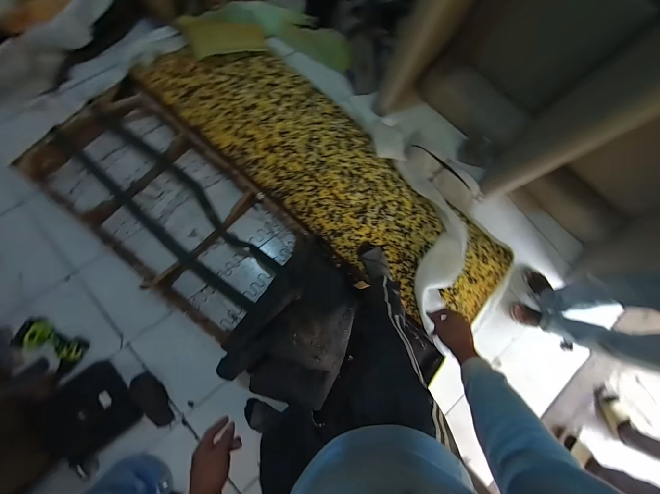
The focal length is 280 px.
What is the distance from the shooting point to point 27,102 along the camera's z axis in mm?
1282

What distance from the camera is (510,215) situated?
5.320 feet

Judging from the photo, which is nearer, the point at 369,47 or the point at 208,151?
the point at 208,151

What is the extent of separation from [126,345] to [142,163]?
796mm

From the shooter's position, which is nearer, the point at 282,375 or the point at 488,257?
the point at 282,375

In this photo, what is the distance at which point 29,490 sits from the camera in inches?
34.02

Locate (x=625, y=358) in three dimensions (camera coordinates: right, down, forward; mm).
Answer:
(1236, 466, 1167)

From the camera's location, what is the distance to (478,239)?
1.326 meters

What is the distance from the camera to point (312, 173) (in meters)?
1.263

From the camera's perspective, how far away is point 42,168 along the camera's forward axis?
3.931 feet

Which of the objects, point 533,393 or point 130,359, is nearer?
point 130,359

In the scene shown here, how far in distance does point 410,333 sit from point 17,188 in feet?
6.120

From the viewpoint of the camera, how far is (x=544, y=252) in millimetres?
1529

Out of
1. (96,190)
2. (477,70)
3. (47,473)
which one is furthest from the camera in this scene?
(477,70)

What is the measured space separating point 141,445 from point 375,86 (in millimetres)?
2012

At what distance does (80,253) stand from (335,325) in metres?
1.191

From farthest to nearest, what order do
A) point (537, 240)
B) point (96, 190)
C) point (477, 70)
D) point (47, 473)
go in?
point (537, 240) → point (477, 70) → point (96, 190) → point (47, 473)

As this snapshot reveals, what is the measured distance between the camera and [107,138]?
125.2 centimetres

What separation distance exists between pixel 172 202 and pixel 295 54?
1095mm

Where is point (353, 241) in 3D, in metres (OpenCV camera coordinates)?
(0.108, -0.025, 1.262)

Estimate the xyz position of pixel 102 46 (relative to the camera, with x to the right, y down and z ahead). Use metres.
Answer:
(-1.130, -0.996, 1.387)

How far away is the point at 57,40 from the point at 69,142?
51.0 centimetres

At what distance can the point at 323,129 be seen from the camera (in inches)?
51.50
